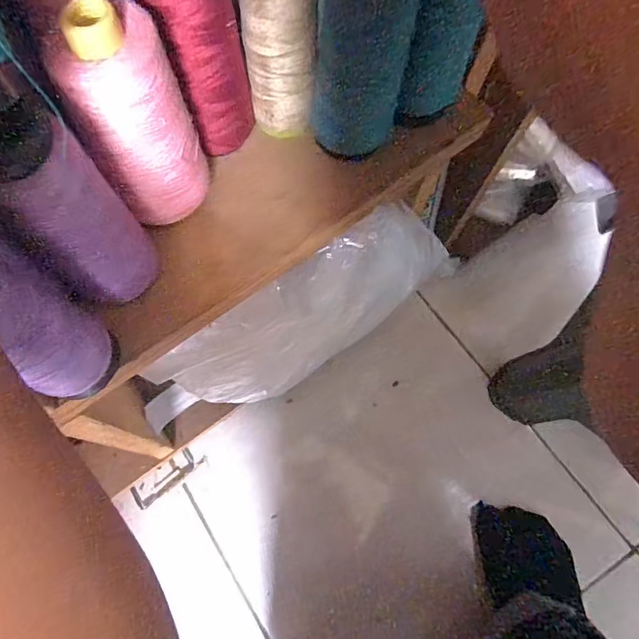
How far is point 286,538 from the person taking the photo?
543mm

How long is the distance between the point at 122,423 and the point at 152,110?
1.025ft

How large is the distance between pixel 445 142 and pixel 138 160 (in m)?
0.170

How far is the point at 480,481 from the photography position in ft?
1.859

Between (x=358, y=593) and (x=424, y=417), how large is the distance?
223mm

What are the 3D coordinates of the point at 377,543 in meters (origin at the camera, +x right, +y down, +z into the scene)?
(0.069, 0.273, 0.552)

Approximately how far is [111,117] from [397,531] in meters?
0.545

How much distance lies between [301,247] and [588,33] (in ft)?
0.542

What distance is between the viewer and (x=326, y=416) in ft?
1.927

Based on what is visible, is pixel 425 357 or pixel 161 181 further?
pixel 425 357

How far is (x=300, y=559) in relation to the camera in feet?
1.760

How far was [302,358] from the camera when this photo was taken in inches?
15.72

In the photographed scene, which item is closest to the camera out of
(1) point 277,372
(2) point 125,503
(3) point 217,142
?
(3) point 217,142

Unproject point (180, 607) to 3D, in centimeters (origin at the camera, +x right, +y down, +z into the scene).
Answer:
(-16.6, 34.2, 51.0)

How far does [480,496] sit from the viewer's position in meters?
0.561

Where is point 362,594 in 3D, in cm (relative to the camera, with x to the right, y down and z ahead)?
(4.8, 32.0, 52.4)

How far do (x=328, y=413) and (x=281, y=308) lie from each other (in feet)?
0.949

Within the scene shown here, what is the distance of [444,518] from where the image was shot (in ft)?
1.842

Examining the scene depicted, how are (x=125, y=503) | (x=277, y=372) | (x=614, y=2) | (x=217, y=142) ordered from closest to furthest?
(x=614, y=2) < (x=217, y=142) < (x=277, y=372) < (x=125, y=503)

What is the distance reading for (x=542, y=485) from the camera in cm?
54.6

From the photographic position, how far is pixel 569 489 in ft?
1.749

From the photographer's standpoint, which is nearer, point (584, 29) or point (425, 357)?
point (584, 29)

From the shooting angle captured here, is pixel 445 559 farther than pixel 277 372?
Yes
